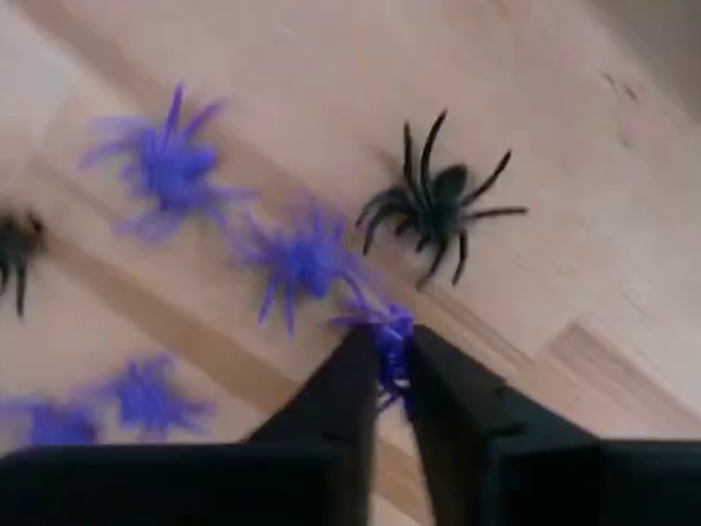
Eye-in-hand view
Input: I want to know how far the spot at <136, 376> is from the camera. In cm, please. Leave out the unit.
Output: 11.8
Input: how far away is the spot at <443, 135> from the camera in this shot
In cm, please. Leave out the unit.
Output: 9.7
Input: Does the spot at <466, 330> appear closer to the camera than the spot at <565, 46> in this picture?
Output: nope
Input: At what distance from the camera does the spot at <349, 338> appear? In cm, please. Leave out the unit.
Output: 9.6
Input: Camera-to-spot at <246, 70> range? In cm, please. Leave out the unit.
Output: 9.4
Input: Compute the depth of the spot at <691, 193> in camera coordinates. In cm, please. Leave out the unit.
Output: 9.9
